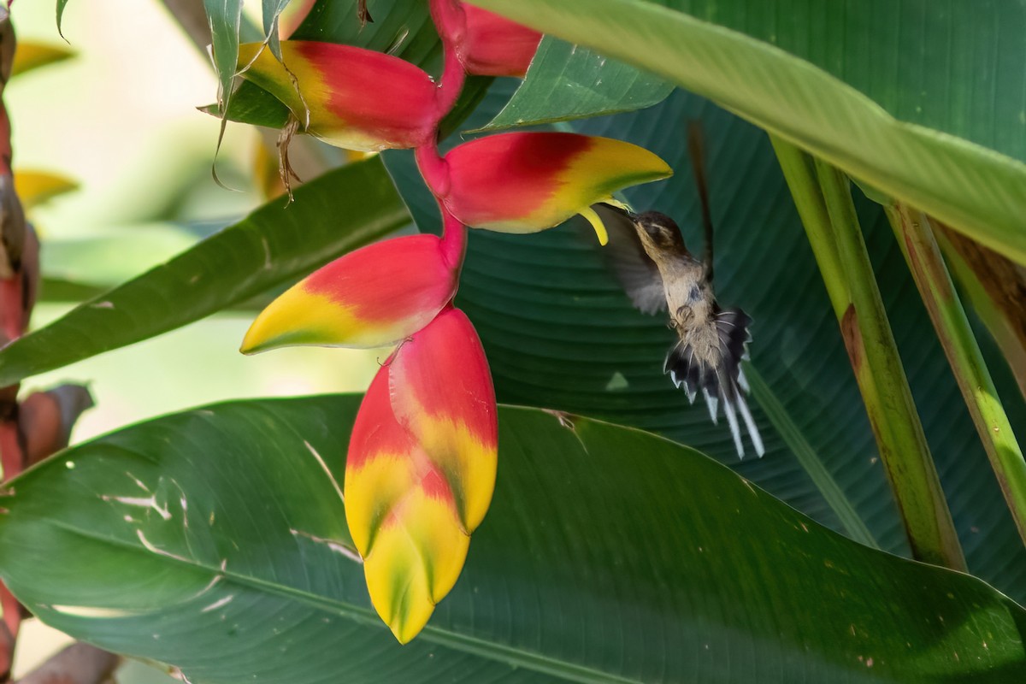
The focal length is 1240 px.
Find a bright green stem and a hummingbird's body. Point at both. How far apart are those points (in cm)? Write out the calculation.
Bright green stem: at (872, 351), depth ≈ 43.6 cm
Hummingbird's body: at (686, 307), depth ≈ 50.9 cm
Gap in the image plane ≈ 5.9 cm
Depth gap = 50.9 - 43.6 = 7.3 cm
Distance = sqrt(gap in the image plane^2 + depth gap^2) = sqrt(5.9^2 + 7.3^2) = 9.4 cm
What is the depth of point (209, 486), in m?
0.493
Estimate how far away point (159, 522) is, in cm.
49.2
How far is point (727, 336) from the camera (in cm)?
51.7
